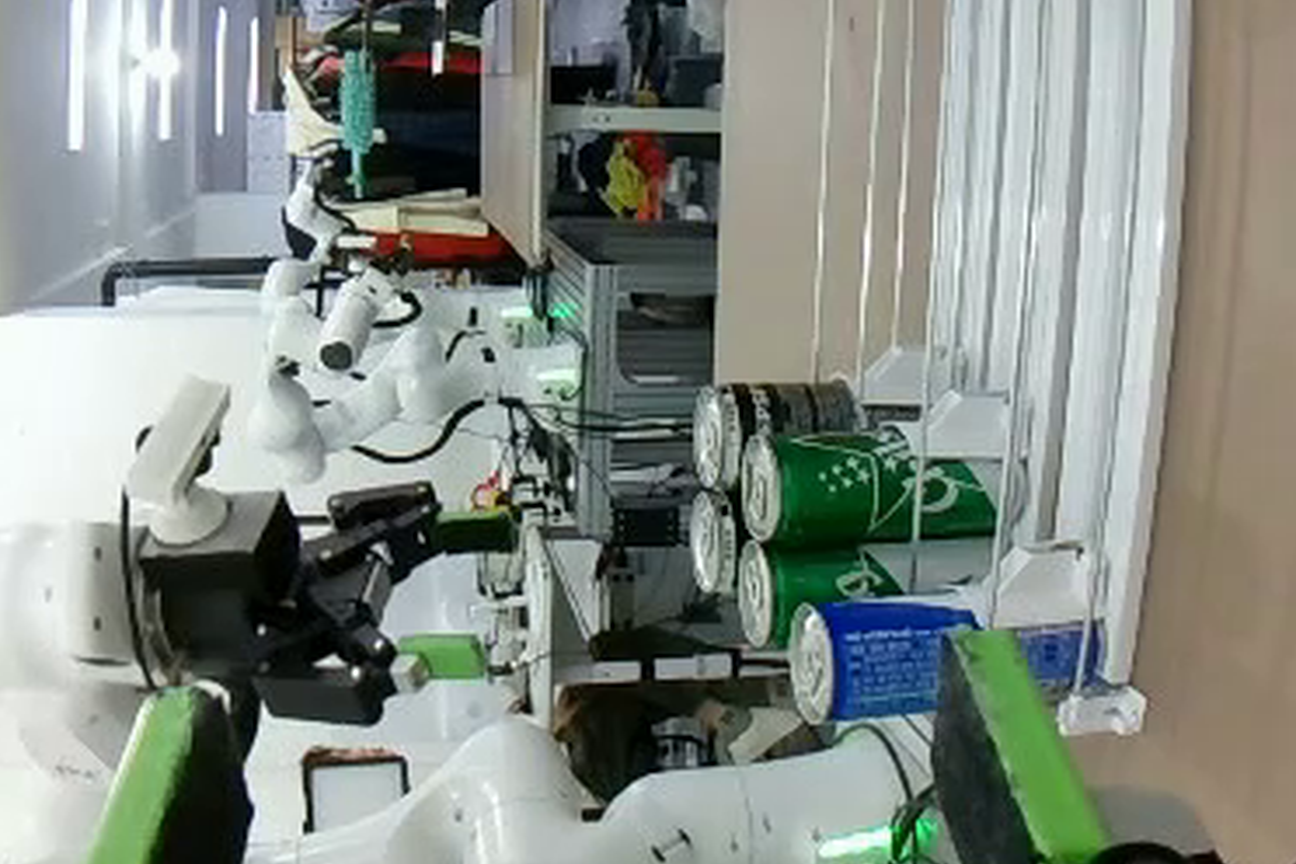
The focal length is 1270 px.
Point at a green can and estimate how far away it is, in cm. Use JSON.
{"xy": [820, 489], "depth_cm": 57.2}
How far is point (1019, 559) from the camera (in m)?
0.53
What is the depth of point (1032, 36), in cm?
59.3
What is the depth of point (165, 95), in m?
5.73
